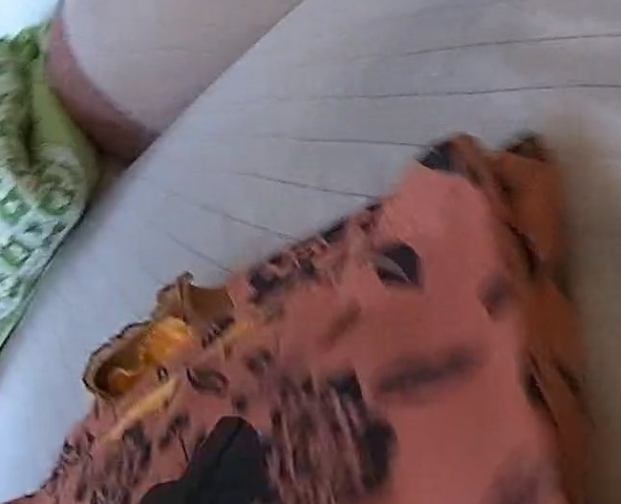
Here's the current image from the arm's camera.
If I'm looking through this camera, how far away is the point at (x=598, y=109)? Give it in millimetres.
about 227 millimetres
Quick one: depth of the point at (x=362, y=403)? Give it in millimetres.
about 216 millimetres
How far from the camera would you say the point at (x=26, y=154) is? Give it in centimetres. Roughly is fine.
about 70 centimetres
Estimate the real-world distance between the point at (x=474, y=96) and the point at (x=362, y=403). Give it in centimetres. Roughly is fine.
about 17 centimetres
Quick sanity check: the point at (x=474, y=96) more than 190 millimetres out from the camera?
yes
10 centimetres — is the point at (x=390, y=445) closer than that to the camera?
no
